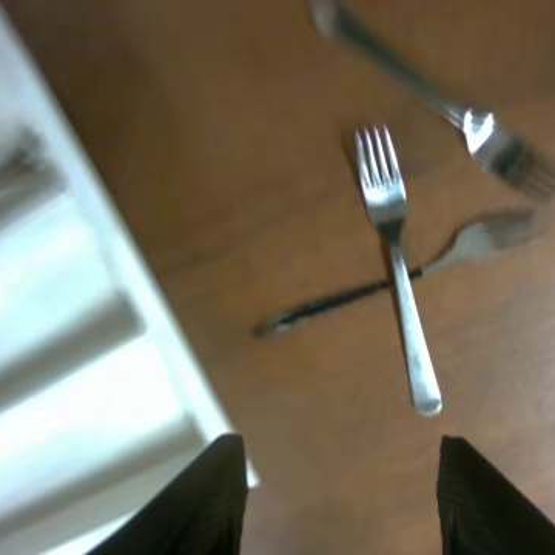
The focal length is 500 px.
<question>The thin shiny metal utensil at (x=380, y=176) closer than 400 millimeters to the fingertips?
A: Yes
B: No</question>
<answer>A</answer>
